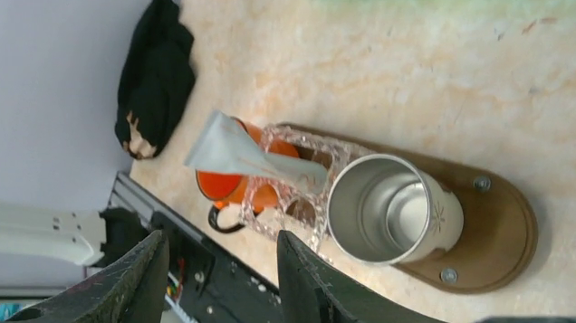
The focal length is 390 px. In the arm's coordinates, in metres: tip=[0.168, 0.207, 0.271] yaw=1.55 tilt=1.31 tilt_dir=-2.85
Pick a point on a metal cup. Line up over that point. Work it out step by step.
Metal cup: at (397, 218)
Where the gripper would land: (458, 271)
Gap right in the picture ≈ -0.031 m
Gap up in the picture ≈ 0.043 m
Picture right, in the arm's axes = (cos(yaw), sin(yaw)) = (cos(1.55), sin(1.55)) = (0.021, 1.000)
Picture up, in the arm's axes = (-sin(yaw), cos(yaw)) = (-1.000, 0.021)
Move = gap right * picture right + gap up * picture up = -0.031 * (0.021, 1.000) + 0.043 * (-1.000, 0.021) = (-0.044, -0.030) m
Target = tip + move = (0.168, 0.207) + (-0.044, -0.030) = (0.124, 0.177) m
Length of the move = sqrt((-0.044)^2 + (-0.030)^2) = 0.053 m
Lined up before moving (within 0.02 m)? 0.053 >= 0.02, so no
